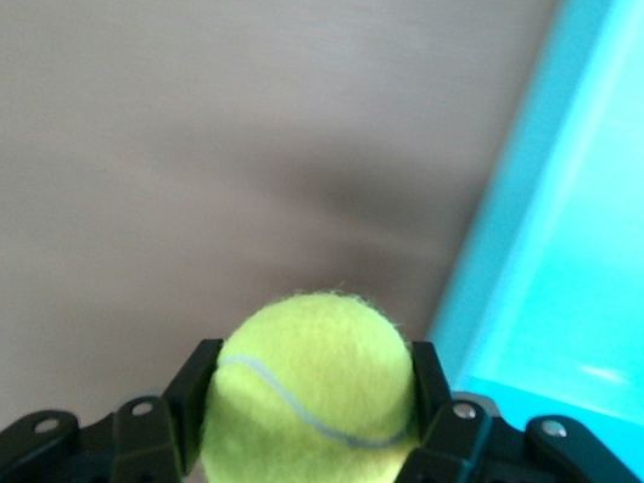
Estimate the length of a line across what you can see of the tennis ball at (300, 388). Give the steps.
Real size ~ 5.8 cm
Endpoints: (208, 388), (413, 388)
Size in the image = 413 - 208 = 205 px
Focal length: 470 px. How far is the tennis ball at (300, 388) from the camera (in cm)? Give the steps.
Depth = focal length * real size / size in the image = 470 * 5.8 / 205 = 13.3 cm
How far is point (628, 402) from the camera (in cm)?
35.2
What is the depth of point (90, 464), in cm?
10.1
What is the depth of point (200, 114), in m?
0.31
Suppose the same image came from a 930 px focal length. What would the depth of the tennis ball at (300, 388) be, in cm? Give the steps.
Depth = focal length * real size / size in the image = 930 * 5.8 / 205 = 26.3 cm
